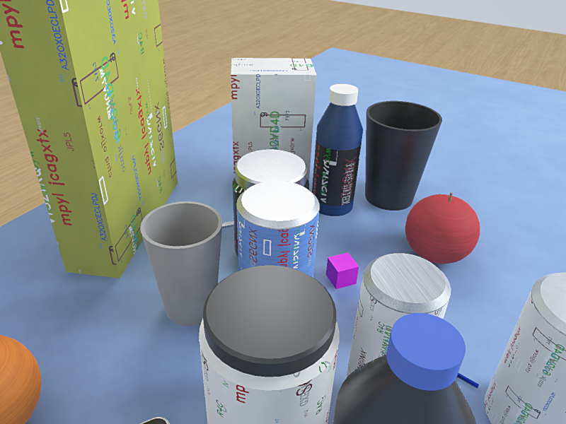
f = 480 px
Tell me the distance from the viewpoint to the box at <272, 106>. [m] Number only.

0.553

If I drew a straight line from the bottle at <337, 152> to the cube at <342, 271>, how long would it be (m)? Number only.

0.139

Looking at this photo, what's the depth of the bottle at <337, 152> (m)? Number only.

0.532

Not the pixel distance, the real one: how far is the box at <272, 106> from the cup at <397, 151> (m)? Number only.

0.150

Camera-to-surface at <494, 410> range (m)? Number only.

0.352

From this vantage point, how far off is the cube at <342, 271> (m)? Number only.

0.466

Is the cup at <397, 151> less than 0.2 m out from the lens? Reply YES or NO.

NO.

